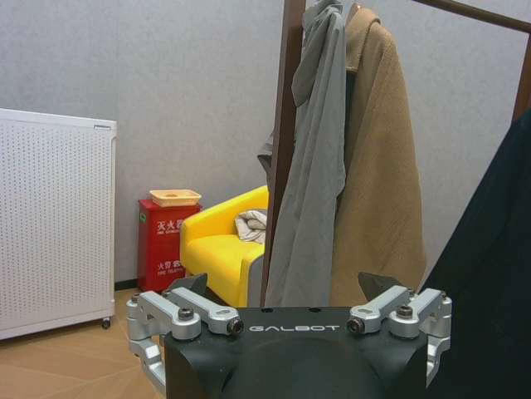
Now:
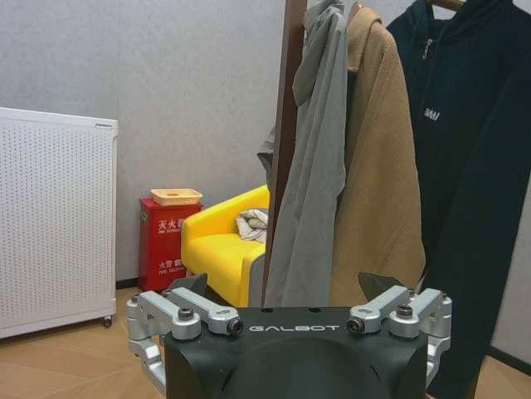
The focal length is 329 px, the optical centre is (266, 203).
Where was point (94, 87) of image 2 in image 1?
[93, 88]
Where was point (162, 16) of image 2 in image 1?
[160, 17]
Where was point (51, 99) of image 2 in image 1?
[50, 100]
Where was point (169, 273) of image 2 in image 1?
[168, 274]
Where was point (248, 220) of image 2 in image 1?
[247, 221]
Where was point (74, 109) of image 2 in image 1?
[72, 110]
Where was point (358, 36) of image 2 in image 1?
[357, 36]
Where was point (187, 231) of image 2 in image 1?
[186, 232]
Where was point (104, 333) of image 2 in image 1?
[103, 335]
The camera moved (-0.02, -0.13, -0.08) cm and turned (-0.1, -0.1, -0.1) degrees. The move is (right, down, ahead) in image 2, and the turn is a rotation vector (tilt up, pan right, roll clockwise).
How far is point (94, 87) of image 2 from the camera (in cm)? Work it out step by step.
Match in image 1: (93, 88)
Lens distortion: small
With the camera's turn undone = (93, 88) rotated by (0.1, 0.1, 0.1) degrees = (94, 87)
Shift in x = 94 - 94 = 0 px, too small to triangulate
Depth by eye ≈ 173.3 cm
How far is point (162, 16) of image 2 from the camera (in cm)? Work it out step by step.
Match in image 1: (160, 17)
Lens distortion: small
With the camera's turn undone = (160, 17) rotated by (0.1, 0.1, 0.1) degrees = (161, 16)
Shift in x = 161 - 162 = -1 px, too small to triangulate
Depth by eye ≈ 185.7 cm
